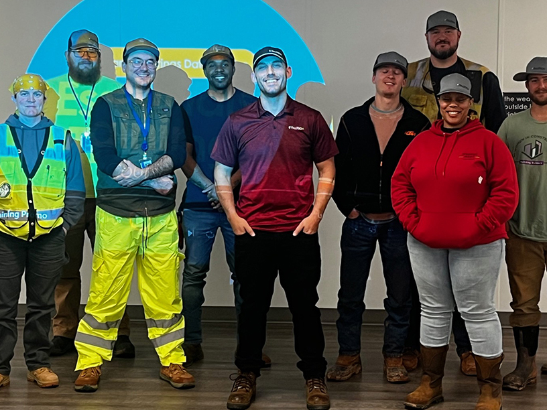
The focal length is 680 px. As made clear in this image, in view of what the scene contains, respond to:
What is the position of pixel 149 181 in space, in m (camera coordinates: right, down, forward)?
(-0.65, -0.12, 3.54)

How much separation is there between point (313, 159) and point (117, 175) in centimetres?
101

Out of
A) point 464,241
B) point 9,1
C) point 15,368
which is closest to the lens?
point 464,241

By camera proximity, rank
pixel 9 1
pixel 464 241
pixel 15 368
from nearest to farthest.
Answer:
pixel 464 241 < pixel 15 368 < pixel 9 1

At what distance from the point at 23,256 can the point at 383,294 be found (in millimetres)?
2653

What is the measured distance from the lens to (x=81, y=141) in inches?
175

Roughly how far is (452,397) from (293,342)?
54.0 inches

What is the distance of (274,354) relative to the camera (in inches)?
169

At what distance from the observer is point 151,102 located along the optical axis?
11.7 feet

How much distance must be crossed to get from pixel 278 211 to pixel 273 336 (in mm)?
1652

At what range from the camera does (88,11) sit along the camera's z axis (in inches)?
194

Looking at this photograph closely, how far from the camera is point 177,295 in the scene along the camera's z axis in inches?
143

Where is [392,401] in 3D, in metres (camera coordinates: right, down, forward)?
(0.59, 0.98, 3.39)

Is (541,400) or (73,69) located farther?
(73,69)

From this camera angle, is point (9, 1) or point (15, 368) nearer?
point (15, 368)

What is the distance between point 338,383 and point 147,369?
43.7 inches

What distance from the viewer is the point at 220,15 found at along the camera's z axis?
489cm

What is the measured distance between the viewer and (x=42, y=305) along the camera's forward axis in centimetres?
361

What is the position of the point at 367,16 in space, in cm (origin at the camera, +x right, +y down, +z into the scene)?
(68, -138, 497)

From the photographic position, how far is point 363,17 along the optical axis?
497 cm

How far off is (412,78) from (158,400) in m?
2.29

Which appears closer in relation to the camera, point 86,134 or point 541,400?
point 541,400

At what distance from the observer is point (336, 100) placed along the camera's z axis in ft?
16.4
